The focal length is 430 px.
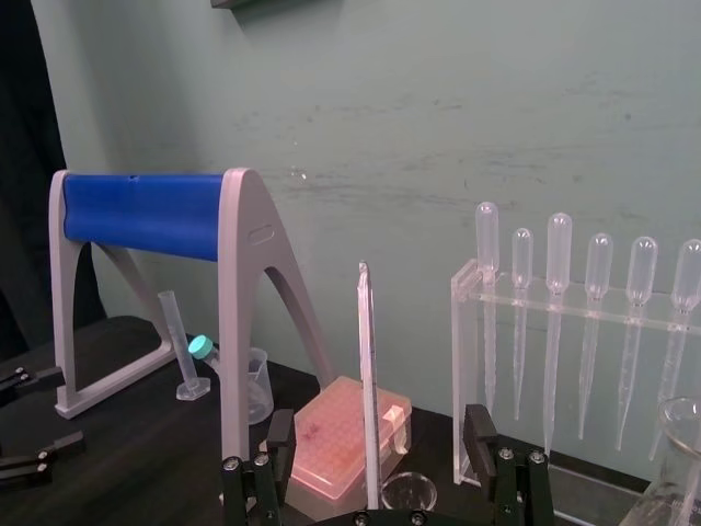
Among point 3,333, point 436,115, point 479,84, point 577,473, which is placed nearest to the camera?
point 577,473

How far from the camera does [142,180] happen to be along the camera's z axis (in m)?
0.391

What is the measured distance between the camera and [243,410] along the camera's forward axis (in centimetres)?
34.6

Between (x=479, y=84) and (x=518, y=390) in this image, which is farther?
(x=479, y=84)

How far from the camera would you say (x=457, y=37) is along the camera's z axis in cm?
55.5

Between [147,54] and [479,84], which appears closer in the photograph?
[479,84]

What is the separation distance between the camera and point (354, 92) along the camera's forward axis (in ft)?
2.184

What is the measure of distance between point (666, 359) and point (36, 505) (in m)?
0.533

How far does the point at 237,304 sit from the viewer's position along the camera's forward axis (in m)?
0.329

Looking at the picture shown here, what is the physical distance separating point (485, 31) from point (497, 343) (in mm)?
427

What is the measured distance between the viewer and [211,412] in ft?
1.626

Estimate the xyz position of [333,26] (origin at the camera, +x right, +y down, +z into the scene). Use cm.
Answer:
(-3.2, -36.6, 64.4)

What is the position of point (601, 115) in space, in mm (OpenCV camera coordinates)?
(286, -179, 495)

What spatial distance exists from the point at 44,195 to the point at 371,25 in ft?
2.183

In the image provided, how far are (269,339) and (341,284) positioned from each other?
280mm

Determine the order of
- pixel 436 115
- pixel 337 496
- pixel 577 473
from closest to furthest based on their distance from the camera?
pixel 337 496 → pixel 577 473 → pixel 436 115

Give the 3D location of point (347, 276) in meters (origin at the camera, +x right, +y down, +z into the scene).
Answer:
(-0.013, 0.012, 0.811)

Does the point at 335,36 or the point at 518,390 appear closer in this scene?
the point at 518,390

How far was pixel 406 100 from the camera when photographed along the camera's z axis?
62.3cm

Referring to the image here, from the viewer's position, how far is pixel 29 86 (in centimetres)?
93.2

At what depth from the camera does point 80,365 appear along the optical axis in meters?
0.624

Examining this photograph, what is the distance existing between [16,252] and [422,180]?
71.8 cm

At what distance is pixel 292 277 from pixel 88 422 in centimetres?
33.0
